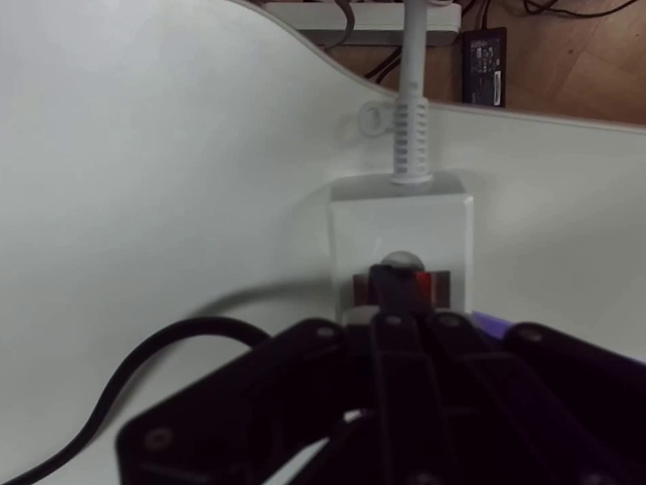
How far is the white worktop @ [75, 168] from where the picture was taken (centimetres)? Answer in a sentence.
The depth is 20.9 centimetres.
How far is the white power strip @ [404, 219] from where the picture was taken (centimetres)? Answer in a sentence.
The depth is 17.1 centimetres.
How far is point [406, 137] from where the picture was taken (centimetres)? Answer in a sentence.
The depth is 18.2 centimetres.
How far is point [416, 364] from where the picture was taken (centimetres)? Answer in a sentence.
The depth is 10.2 centimetres.
How far is point [250, 137] from where the picture was taken (centimetres)? Answer in a sentence.
The depth is 20.1 centimetres.
How far is point [328, 83] from where the picture was taken (centimetres)? Answer in a sentence.
The depth is 19.2 centimetres.
